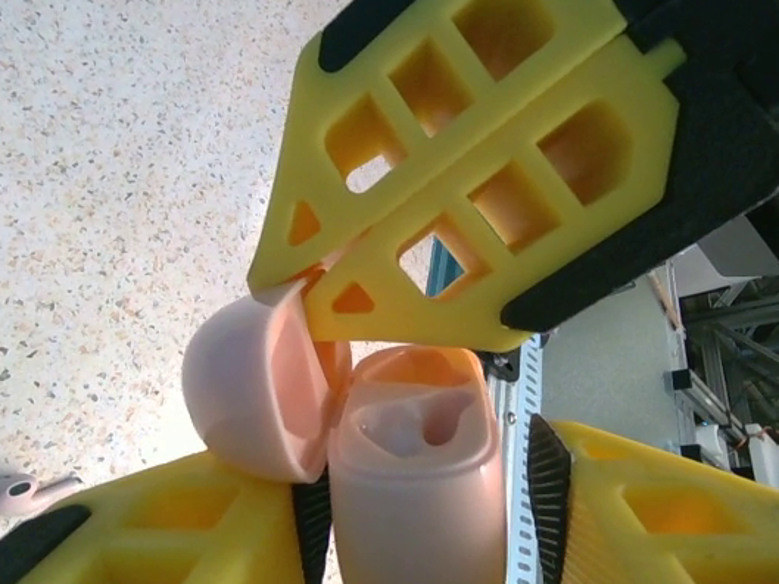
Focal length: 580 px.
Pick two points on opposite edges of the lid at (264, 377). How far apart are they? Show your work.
Physical size ≈ 2.3 cm
Edges: (240, 466), (290, 284)
Size in the image = √((290 - 240)² + (466 - 284)²) = 189 px
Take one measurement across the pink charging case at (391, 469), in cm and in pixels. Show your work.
Physical size ≈ 2.0 cm
Edges: (329, 469), (502, 469)
Size in the image = 502 - 329 = 173 px
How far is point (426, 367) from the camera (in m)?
0.085
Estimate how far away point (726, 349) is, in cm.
353.6
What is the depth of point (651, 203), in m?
0.069
